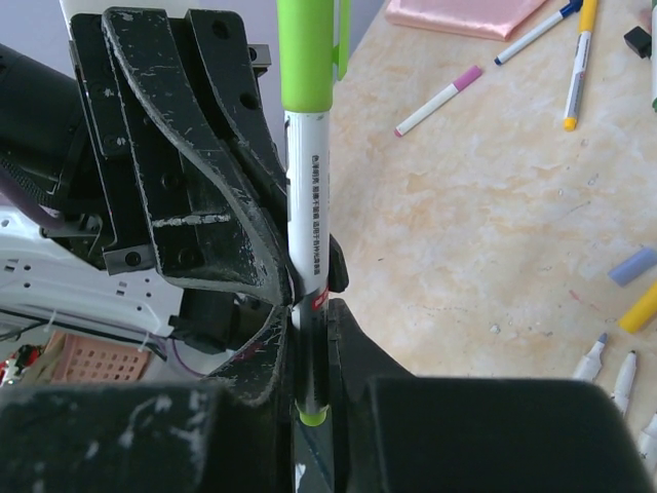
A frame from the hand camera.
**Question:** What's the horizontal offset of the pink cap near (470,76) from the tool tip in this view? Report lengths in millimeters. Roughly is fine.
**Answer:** 169 mm to the right

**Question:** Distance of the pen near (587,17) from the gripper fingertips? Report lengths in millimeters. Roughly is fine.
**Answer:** 406 mm

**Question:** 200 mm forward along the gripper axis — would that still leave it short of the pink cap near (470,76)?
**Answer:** yes

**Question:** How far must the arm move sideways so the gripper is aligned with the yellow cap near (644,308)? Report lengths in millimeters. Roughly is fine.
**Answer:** 211 mm to the right

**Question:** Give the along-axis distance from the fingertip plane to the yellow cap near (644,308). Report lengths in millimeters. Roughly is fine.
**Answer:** 57 mm

